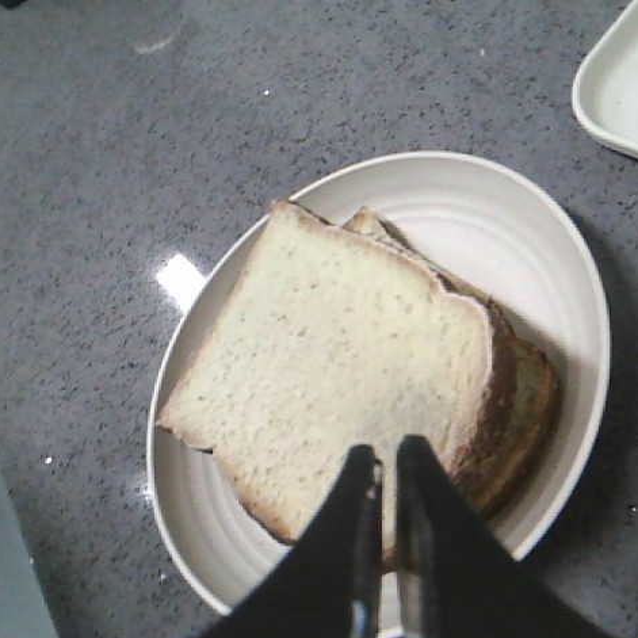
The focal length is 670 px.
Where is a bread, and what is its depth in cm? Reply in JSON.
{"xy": [342, 344], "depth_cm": 23.1}
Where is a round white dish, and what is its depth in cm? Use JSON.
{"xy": [465, 210], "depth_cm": 28.4}
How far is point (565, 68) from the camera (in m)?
0.31
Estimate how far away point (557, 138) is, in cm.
29.3
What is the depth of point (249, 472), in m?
0.24
